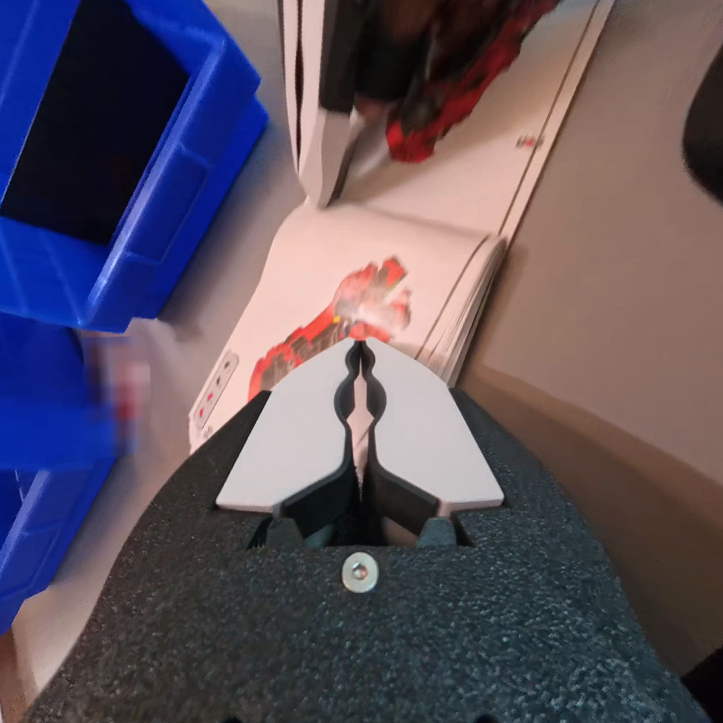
Operator: Give the depth of the point at (75, 577) relative to the camera.
Robot: 27.2 cm
Operator: What distance separates the point at (652, 246) from the camera?
Robot: 11.2 cm
Operator: Distance from camera to the point at (702, 441): does it exceed 20 cm?
Robot: no
Operator: Tell me how far into the scene the point at (174, 234) sits, measured from the camera.
Robot: 21.0 cm
Operator: In this photo, does the point at (254, 301) lie less than 30 cm from the point the shot was taken from?
Robot: yes
Operator: What is the depth value of the point at (577, 153)?
Robot: 12.7 cm
Operator: Give me the depth of the point at (260, 31).
Robot: 24.4 cm
